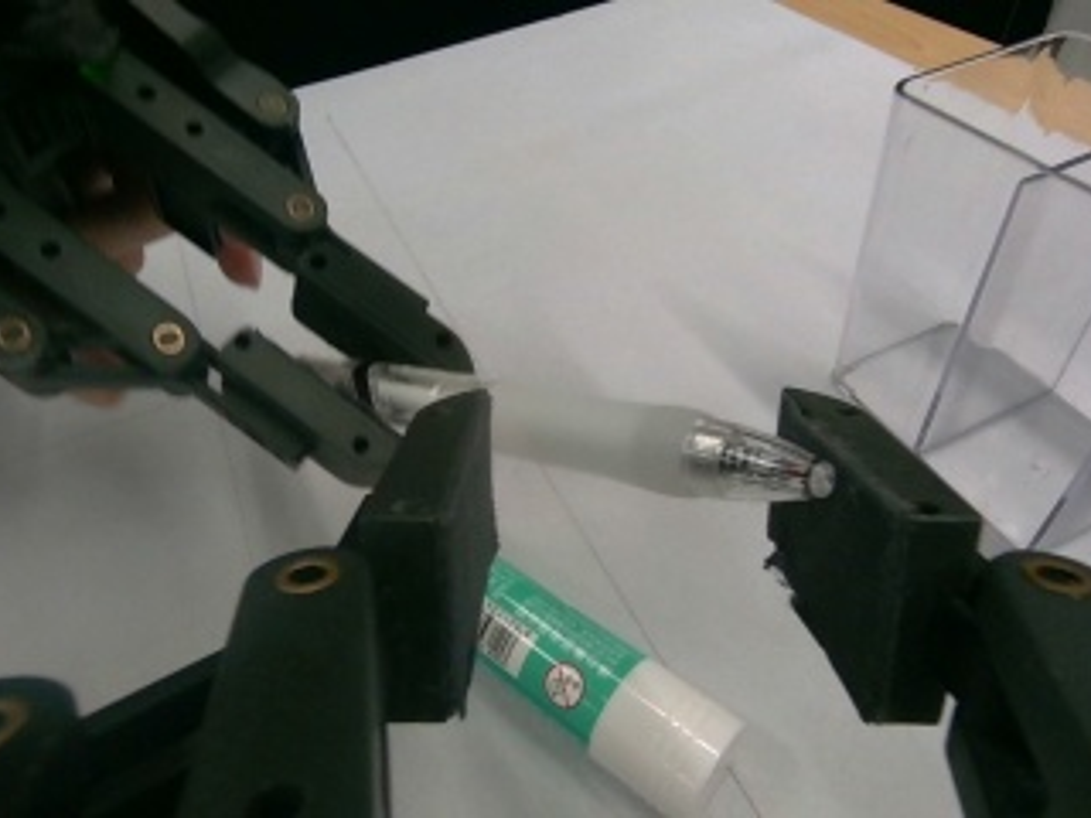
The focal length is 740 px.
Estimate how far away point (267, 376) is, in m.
0.127
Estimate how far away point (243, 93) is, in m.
0.141
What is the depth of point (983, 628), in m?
0.067
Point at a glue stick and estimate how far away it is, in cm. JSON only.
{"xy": [652, 727], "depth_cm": 15.7}
